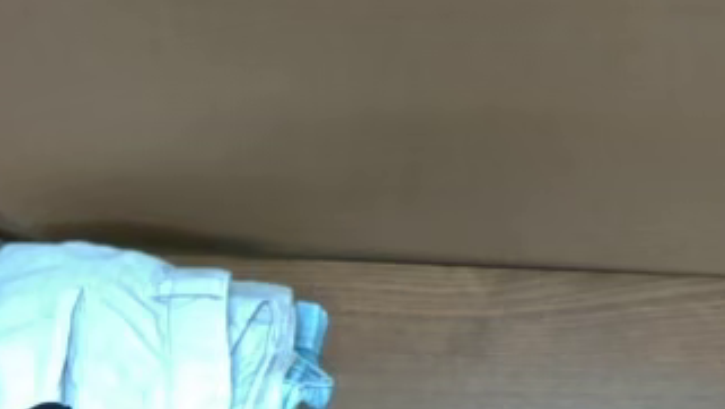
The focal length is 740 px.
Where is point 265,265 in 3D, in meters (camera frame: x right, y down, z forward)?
(-0.082, 0.052, 0.643)

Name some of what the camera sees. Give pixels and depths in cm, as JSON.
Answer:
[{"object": "brown cardboard wall", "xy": [498, 3], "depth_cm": 34.8}]

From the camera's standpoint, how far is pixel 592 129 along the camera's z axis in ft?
1.408

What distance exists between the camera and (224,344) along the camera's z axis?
0.497 meters

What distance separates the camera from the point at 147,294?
0.514 m

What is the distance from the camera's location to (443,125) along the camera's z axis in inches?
17.53

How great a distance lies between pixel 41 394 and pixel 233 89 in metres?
0.237

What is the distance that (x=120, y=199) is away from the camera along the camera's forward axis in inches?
23.04

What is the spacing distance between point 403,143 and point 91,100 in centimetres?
19.4

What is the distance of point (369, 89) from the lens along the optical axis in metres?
0.422

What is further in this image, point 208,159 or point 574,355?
point 574,355

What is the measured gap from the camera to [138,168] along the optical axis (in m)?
0.537

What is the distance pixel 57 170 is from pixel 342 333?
9.70 inches

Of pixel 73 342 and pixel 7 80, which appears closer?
pixel 7 80

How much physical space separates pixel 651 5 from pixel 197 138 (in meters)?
0.295

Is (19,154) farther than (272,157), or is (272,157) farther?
(19,154)

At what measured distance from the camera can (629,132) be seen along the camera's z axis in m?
0.427

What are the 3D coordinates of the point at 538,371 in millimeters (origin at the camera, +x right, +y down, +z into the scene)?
(139, 131, 569)
